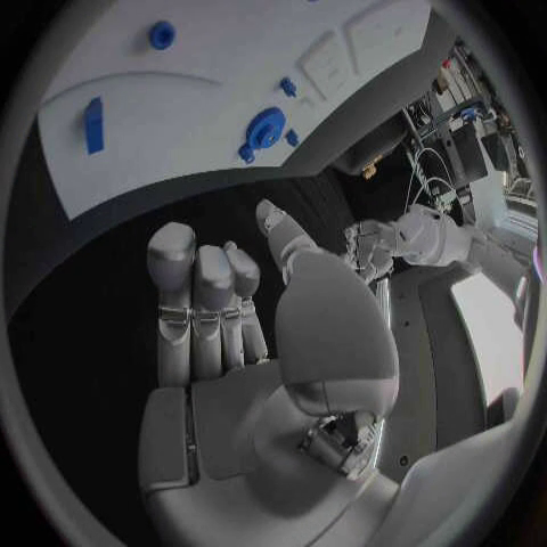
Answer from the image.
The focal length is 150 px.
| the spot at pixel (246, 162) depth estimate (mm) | 211 |
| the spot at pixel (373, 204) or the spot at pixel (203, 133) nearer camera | spot at pixel (203, 133) |
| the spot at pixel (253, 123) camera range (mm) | 160 |
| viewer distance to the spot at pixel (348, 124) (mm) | 311 |
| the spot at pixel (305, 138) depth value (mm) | 288 |
